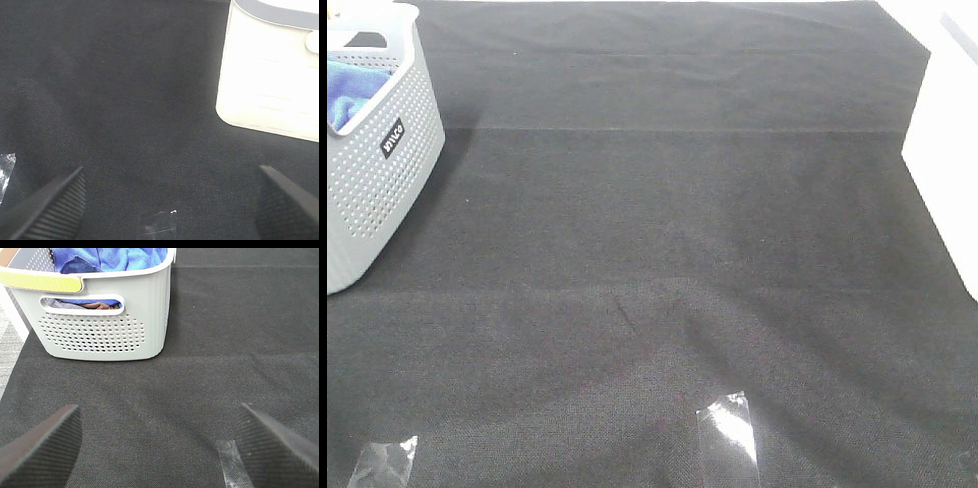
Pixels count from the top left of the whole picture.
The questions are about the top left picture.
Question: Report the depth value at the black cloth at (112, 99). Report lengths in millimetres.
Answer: Looks like 470 millimeters.

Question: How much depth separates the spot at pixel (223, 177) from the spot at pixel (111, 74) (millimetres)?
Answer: The spot at pixel (111, 74) is farther by 109 millimeters.

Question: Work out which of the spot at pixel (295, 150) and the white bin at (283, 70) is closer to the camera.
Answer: The white bin at (283, 70) sits closer.

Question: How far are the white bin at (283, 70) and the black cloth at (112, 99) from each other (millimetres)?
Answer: The distance is about 263 millimeters.

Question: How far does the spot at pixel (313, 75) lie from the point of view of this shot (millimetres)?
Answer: Estimated at 324 millimeters.

